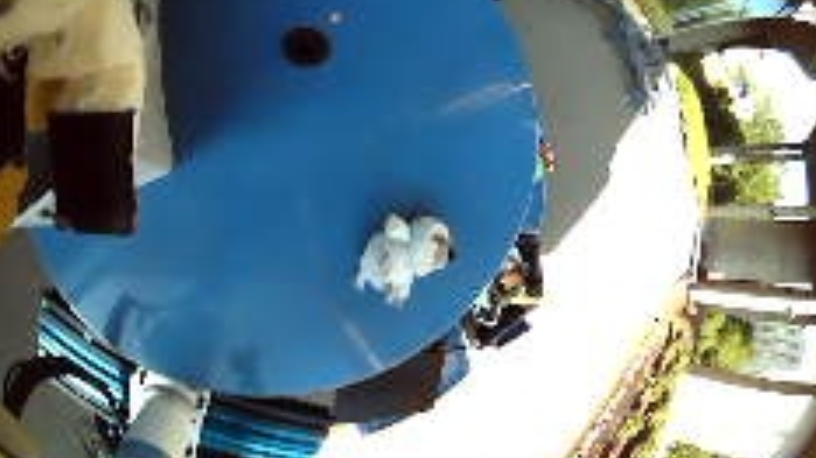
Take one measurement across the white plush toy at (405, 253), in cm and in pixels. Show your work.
Physical size ≈ 12.6 cm
Endpoints: (377, 289), (434, 218)
Apparent size = √((434 − 377)² + (289 − 218)²) = 91 px
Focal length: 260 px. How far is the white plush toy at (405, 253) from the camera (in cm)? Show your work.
Distance from the camera = focal length × physical size / apparent size = 260 × 12.6 / 91 = 36.0 cm
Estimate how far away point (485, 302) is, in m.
1.08
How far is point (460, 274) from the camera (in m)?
0.48
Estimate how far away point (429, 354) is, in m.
0.77
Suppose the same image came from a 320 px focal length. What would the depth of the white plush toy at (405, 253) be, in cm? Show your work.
Distance from the camera = focal length × physical size / apparent size = 320 × 12.6 / 91 = 44.3 cm
